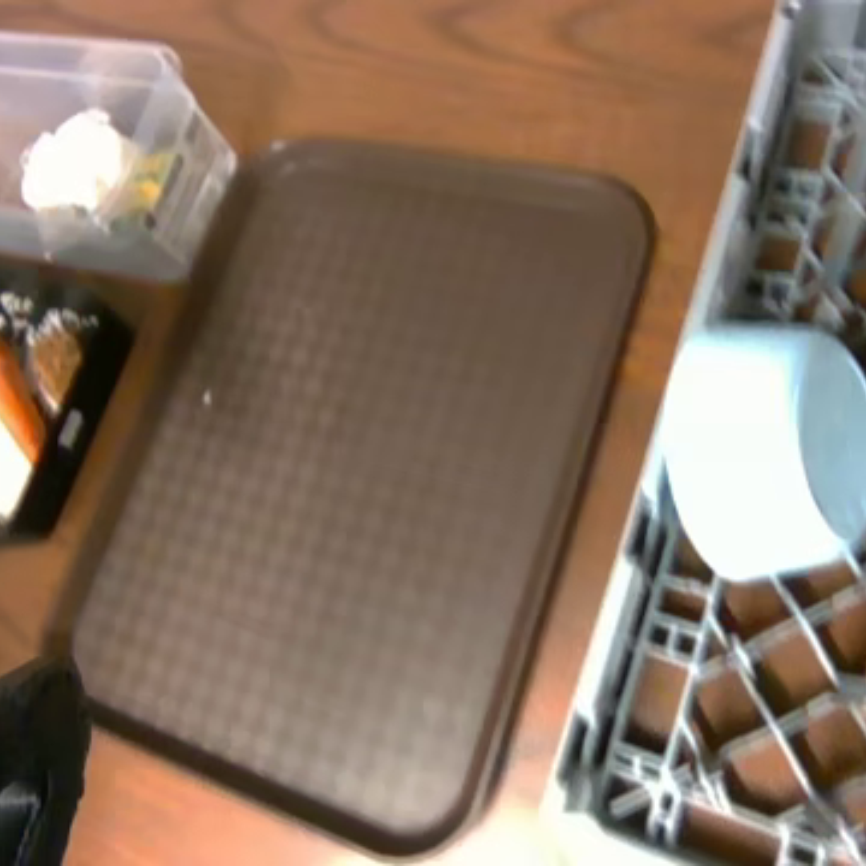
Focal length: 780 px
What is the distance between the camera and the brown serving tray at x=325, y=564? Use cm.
It's about 46.7 cm away.

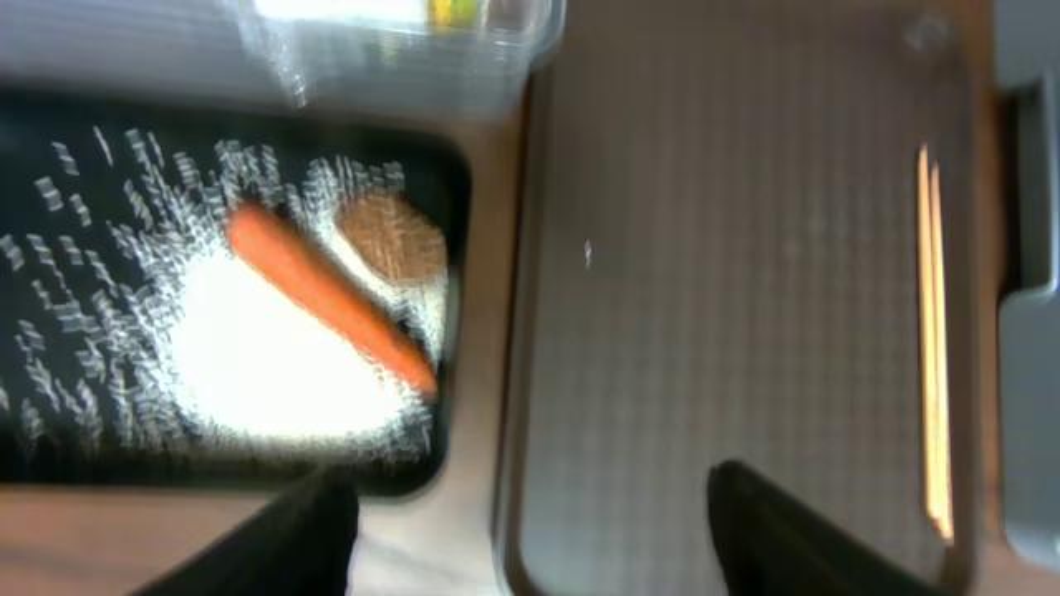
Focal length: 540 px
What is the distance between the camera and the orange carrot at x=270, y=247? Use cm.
It's about 26.8 cm away.

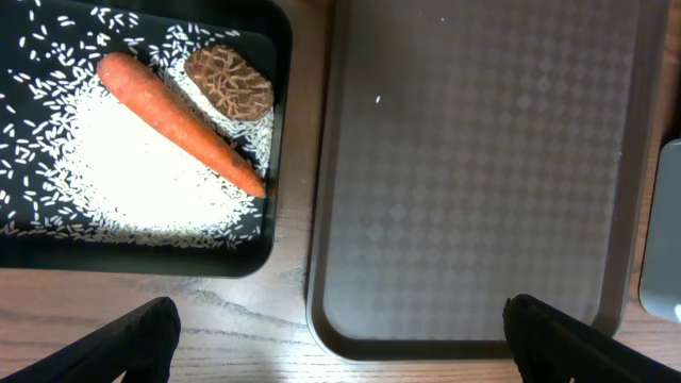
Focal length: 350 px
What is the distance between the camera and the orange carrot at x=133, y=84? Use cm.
It's about 22.1 cm away.

